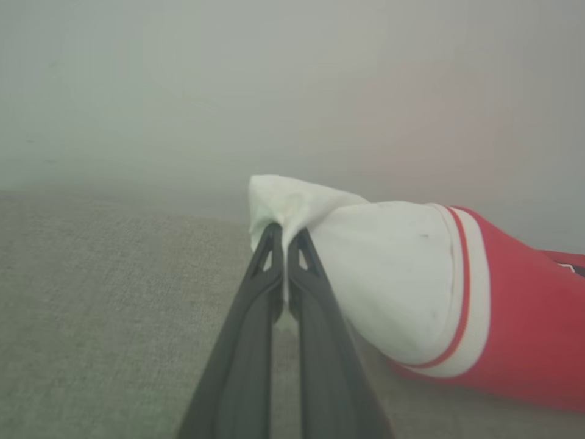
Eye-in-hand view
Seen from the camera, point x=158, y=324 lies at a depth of 7 in.
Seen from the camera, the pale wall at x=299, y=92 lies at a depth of 13 in.
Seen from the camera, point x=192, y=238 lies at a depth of 10 in.
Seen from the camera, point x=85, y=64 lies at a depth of 13 in.
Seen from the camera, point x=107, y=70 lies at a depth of 13 in.
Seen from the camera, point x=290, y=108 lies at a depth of 14 in.
